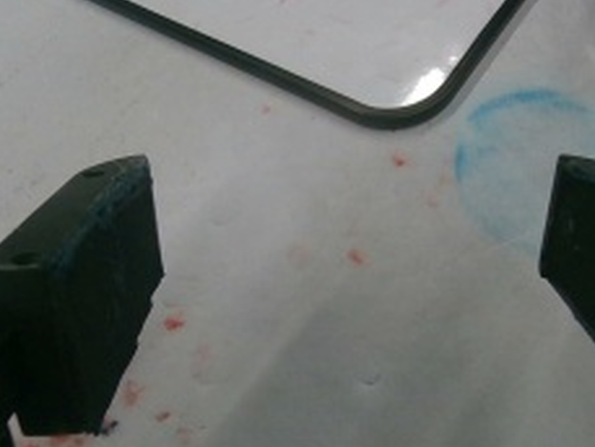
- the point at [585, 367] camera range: 114 mm
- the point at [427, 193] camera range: 140 mm
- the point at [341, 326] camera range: 127 mm
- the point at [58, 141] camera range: 169 mm
